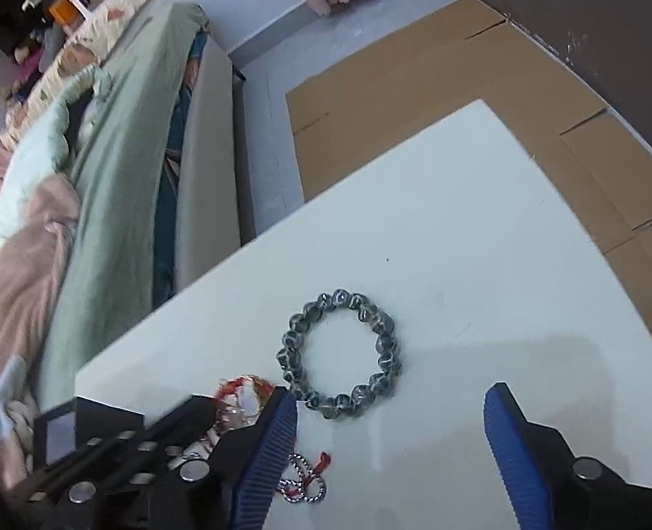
From where the picture was taken, the spot at pixel (x=206, y=350) is about 26.0 centimetres away.
The spot at pixel (x=120, y=167) is at a depth of 62.2 centimetres.
The vector from the spot at pixel (x=326, y=123) to the spot at pixel (x=206, y=350) has a length of 92.7 centimetres.
From the spot at pixel (x=120, y=167) to the spot at pixel (x=160, y=30) it is 68.8 centimetres.
The distance from the camera to the spot at pixel (x=578, y=233) comes out to 15.3 centimetres.
The distance from the spot at pixel (x=316, y=91) to the spot at pixel (x=371, y=462) is 119.0 centimetres.
The spot at pixel (x=326, y=123) appears at a camera distance of 107.1 centimetres.
Checking the spot at pixel (x=371, y=462) against the spot at pixel (x=316, y=91), the farther from the camera turns out to be the spot at pixel (x=316, y=91).
